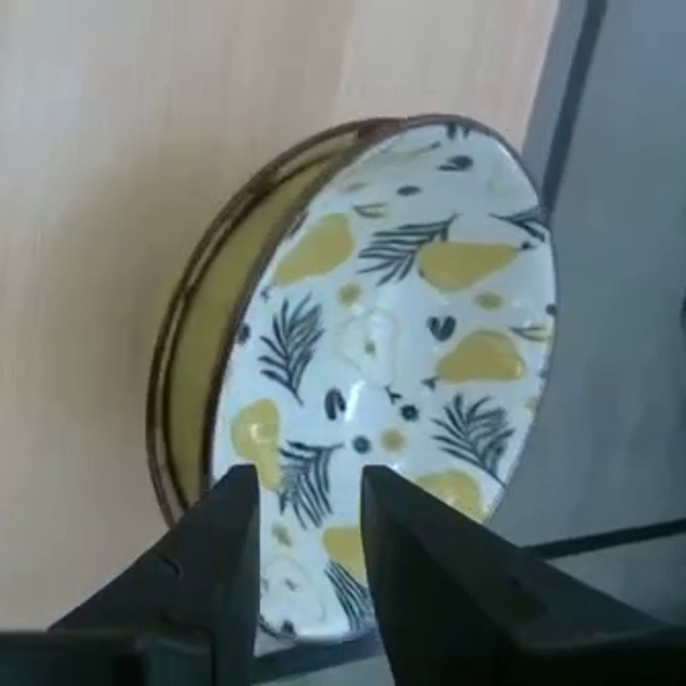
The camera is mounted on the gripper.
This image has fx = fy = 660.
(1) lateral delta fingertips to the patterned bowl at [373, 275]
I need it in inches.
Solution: 0.9 in to the right, roughly.
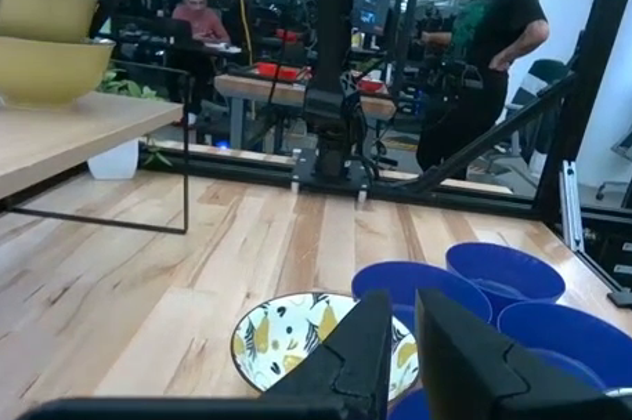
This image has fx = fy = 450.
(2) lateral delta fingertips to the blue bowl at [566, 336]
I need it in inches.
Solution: 6.8 in to the right, roughly.
